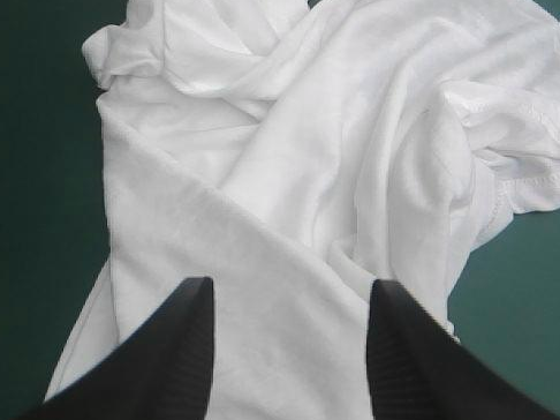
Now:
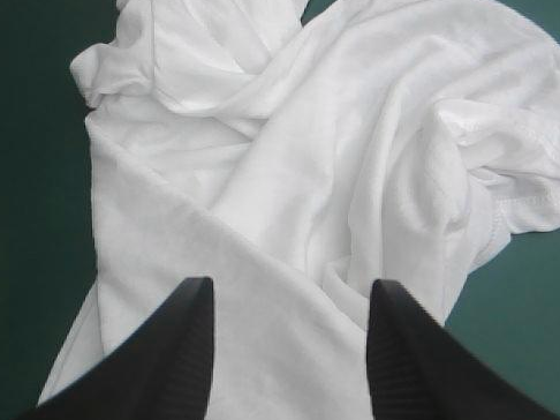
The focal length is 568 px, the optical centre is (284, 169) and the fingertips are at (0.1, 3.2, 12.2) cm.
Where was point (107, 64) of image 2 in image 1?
[118, 45]
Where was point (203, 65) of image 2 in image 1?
[212, 46]
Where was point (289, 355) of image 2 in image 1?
[297, 328]
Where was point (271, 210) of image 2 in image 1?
[279, 189]
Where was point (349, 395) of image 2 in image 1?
[355, 366]
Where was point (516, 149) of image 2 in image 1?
[520, 130]
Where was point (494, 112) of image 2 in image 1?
[499, 94]
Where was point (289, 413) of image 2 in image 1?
[297, 383]
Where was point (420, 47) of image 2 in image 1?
[426, 29]
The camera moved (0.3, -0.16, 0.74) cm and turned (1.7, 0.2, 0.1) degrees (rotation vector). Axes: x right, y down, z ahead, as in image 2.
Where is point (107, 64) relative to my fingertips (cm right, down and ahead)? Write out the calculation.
Match in image 1: (118, 45)
Lens distortion: small, but there's too little parallax to triangulate reliably
Depth ~ 32.5 cm
Right of the camera = (x - centre x) * depth / focal length = (107 - 284) * 32.5 / 568 = -10.1 cm
Down from the camera = (y - centre y) * depth / focal length = (64 - 169) * 32.5 / 568 = -6.0 cm
From the fingertips = (right, down, depth) - fingertips = (-10.1, -6.0, 32.5) - (0.1, 3.2, 12.2) = (-10.2, -9.2, 20.3) cm
Between the fingers? no
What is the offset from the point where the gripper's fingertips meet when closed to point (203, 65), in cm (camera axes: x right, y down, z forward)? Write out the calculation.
Match in image 1: (212, 46)
Lens distortion: small
Corrected for the turn = (212, 46) rotated by (-1.7, -0.2, -0.1) degrees = (210, 64)
Parallax in x = 210 - 203 = 7 px, too small to triangulate
Depth ~ 32.3 cm
Right of the camera = (x - centre x) * depth / focal length = (203 - 284) * 32.3 / 568 = -4.6 cm
Down from the camera = (y - centre y) * depth / focal length = (65 - 169) * 32.3 / 568 = -5.9 cm
From the fingertips = (right, down, depth) - fingertips = (-4.6, -5.9, 32.3) - (0.1, 3.2, 12.2) = (-4.7, -9.1, 20.1) cm
Between the fingers? no
